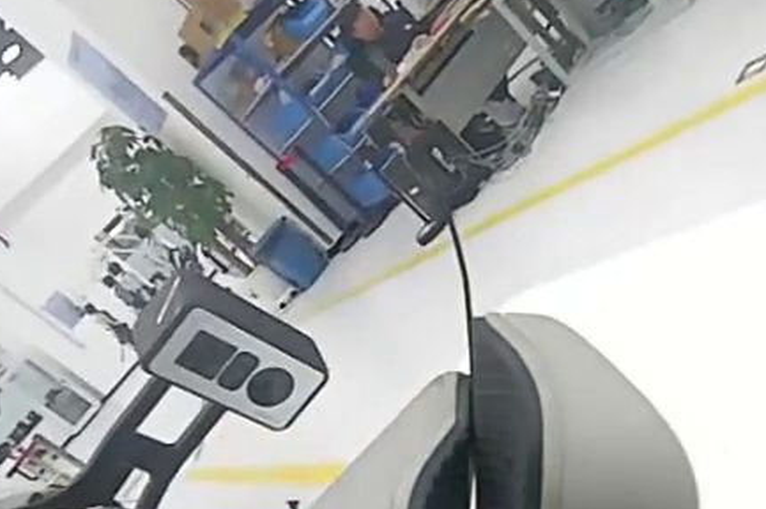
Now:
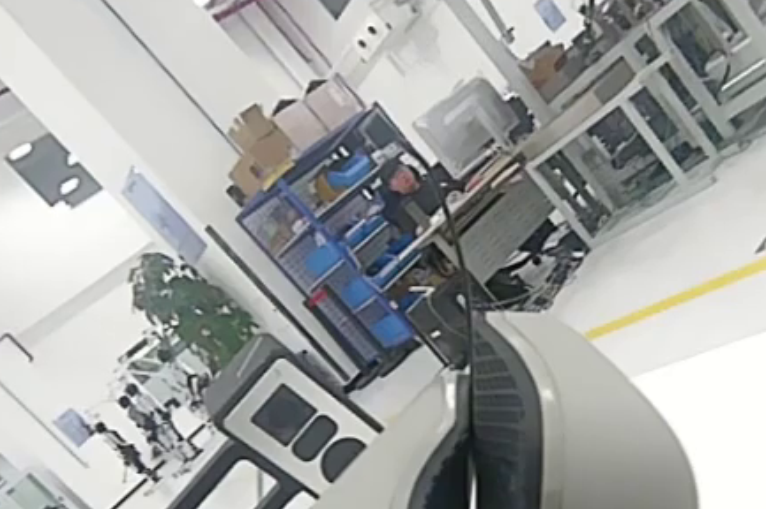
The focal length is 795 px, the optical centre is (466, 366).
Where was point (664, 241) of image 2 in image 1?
[642, 72]
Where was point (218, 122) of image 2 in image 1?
out of view
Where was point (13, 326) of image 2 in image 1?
out of view
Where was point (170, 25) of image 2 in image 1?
out of view
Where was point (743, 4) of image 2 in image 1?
out of view
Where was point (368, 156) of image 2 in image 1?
out of view
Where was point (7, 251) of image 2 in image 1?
out of view
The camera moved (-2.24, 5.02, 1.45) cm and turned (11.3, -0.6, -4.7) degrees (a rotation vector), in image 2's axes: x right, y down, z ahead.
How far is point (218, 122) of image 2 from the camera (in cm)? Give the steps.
In image 1: out of view, so can't triangulate
Depth by eye ≈ 448.1 cm
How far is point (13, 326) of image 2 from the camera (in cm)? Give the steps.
In image 1: out of view, so can't triangulate
Depth by eye ≈ 640.1 cm
